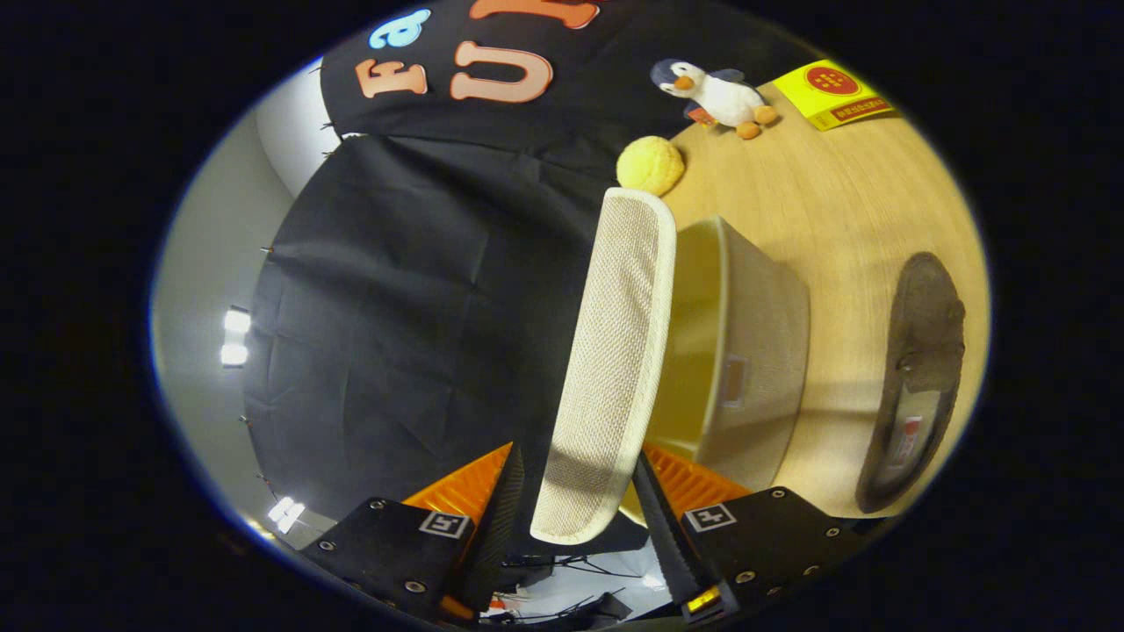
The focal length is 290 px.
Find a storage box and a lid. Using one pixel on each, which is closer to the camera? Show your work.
Storage box: at (747, 351), depth ≈ 17.7 cm
Lid: at (614, 351), depth ≈ 12.7 cm
Compare the depths: 12.7 < 17.7
Answer: lid
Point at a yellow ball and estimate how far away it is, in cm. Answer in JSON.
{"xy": [649, 165], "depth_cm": 48.0}
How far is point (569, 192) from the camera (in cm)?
98.1
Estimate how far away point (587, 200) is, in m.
1.004
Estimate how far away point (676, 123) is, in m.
0.608
